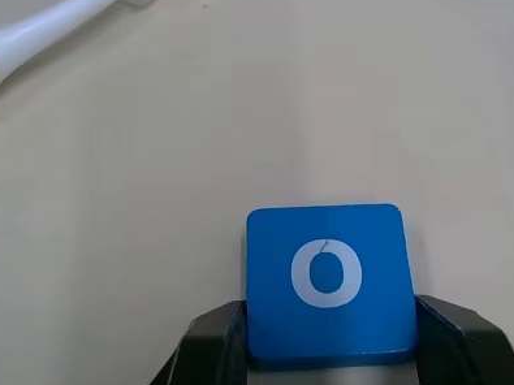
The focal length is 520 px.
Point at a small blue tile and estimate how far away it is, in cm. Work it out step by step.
Pixel: (327, 280)
Edge pixels: (245, 289), (411, 281)
Size in pixels = sqrt((411 - 245)**2 + (289 - 281)**2) = 166 px
Real size ~ 3.1 cm
Depth = focal length * real size / size in pixels = 520 * 3.1 / 166 = 9.7 cm
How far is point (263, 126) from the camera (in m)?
0.128
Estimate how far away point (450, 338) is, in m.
0.077
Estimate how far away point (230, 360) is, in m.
0.077
